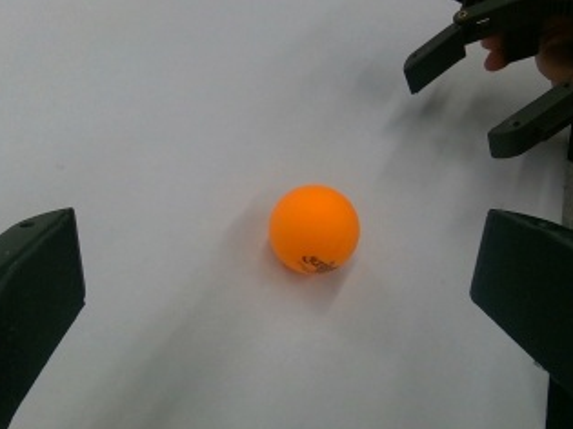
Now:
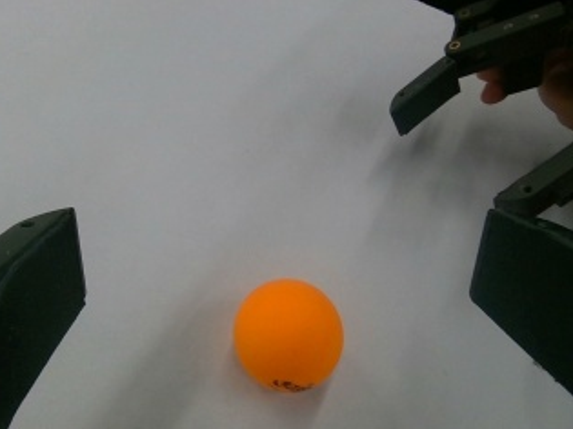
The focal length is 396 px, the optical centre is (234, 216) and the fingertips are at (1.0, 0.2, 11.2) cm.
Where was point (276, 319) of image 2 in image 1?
[306, 208]
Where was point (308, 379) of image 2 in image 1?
[331, 257]
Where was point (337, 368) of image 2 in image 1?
[355, 254]
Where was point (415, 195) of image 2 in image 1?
[424, 146]
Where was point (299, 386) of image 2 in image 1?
[323, 262]
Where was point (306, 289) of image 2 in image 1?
[329, 191]
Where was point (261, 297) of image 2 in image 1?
[293, 196]
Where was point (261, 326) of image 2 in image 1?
[293, 214]
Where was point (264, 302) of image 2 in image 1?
[296, 198]
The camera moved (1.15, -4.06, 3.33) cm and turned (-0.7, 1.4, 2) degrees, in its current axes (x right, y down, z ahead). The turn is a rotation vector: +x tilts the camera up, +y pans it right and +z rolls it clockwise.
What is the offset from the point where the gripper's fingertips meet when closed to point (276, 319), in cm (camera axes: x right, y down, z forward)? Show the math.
In image 1: (306, 208)
Lens distortion: small
With the camera's turn undone = (306, 208) rotated by (0.7, -1.4, -2) degrees = (296, 201)
Parallax in y = 201 - 319 = -118 px
Pixels from centre = 201 - 216 = -15 px
Depth = (focal length * move down - pixels from centre * move ahead) / parallax = (396 * (-4.06) - (-15) * 3.33) / (-118) = (-1607.76 - (-49.95)) / (-118) = -1557.81 / (-118) = 13.2 cm
Right of the camera = (x - centre x) * depth / focal length = (276 - 234) * 13.2 / 396 = 1.4 cm
Down from the camera = (y - centre y) * depth / focal length = (319 - 216) * 13.2 / 396 = 3.4 cm
From the fingertips = (right, down, depth) - fingertips = (1.4, 3.4, 13.2) - (1.0, 0.2, 11.2) = (0.4, 3.2, 2.0) cm
Would closing now pinch that exact spot? no
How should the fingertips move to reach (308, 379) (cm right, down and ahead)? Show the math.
In image 1: (331, 257)
Lens distortion: small
With the camera's turn undone = (331, 257) rotated by (0.7, -1.4, -2) degrees = (322, 249)
Parallax in y = 249 - 379 = -130 px
Pixels from centre = 249 - 216 = 33 px
Depth = (focal length * move down - pixels from centre * move ahead) / parallax = (396 * (-4.06) - 33 * 3.33) / (-130) = (-1607.76 - 109.89) / (-130) = -1717.65 / (-130) = 13.2 cm
Right of the camera = (x - centre x) * depth / focal length = (308 - 234) * 13.2 / 396 = 2.5 cm
Down from the camera = (y - centre y) * depth / focal length = (379 - 216) * 13.2 / 396 = 5.4 cm
From the fingertips = (right, down, depth) - fingertips = (2.5, 5.4, 13.2) - (1.0, 0.2, 11.2) = (1.5, 5.2, 2.0) cm
Would closing now pinch that exact spot? no
